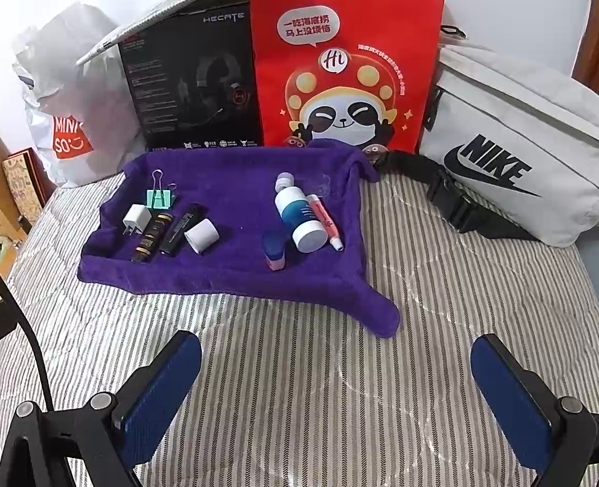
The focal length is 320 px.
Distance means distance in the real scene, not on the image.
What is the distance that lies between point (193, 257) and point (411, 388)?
0.889 feet

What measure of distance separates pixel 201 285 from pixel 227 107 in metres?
0.26

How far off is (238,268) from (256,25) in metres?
0.29

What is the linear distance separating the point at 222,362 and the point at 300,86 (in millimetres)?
335

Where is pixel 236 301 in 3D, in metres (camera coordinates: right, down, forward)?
(-0.066, 0.060, 0.320)

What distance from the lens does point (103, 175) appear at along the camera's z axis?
0.47 metres

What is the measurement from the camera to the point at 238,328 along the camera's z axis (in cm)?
30.2

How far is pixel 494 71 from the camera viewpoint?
28.3 cm

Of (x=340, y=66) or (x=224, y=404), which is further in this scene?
(x=340, y=66)

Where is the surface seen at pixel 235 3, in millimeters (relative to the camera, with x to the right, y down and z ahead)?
(-89, -294, 303)

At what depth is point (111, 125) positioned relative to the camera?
1.358ft

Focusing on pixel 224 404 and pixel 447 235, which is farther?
pixel 447 235

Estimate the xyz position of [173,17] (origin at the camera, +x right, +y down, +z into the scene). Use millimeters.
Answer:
(-176, -292, 314)

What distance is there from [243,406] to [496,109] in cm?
42.2

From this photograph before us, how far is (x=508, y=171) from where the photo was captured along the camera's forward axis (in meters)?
0.32

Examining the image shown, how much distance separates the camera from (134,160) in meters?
0.44

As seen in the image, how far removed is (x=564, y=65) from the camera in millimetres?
349

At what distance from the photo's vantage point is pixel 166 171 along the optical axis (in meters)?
0.45

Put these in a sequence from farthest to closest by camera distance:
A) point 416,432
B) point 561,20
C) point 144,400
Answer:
1. point 561,20
2. point 416,432
3. point 144,400

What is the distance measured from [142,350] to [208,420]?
10.5 centimetres

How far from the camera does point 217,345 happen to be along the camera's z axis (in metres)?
0.29

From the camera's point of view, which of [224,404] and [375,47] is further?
[375,47]

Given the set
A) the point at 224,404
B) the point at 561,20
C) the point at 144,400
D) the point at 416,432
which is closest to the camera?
the point at 144,400
